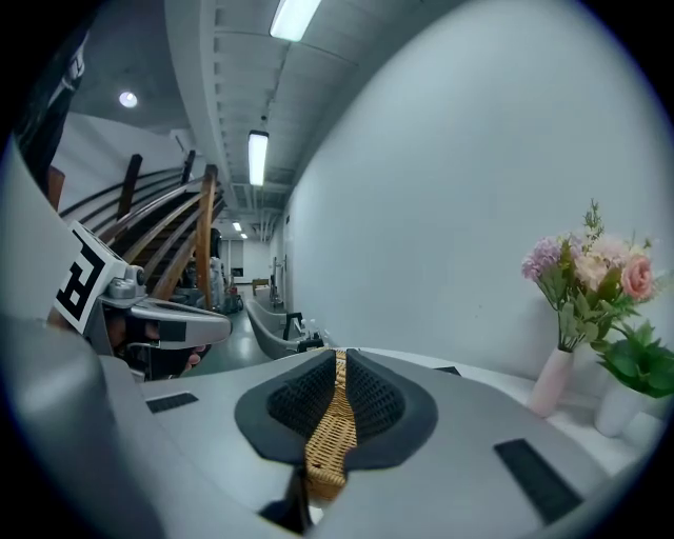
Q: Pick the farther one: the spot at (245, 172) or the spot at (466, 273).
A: The spot at (245, 172) is the farther one.
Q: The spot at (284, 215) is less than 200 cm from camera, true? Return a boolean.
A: False
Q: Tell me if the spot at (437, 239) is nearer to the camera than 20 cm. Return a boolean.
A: False
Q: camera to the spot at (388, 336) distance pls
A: 65 cm or so.
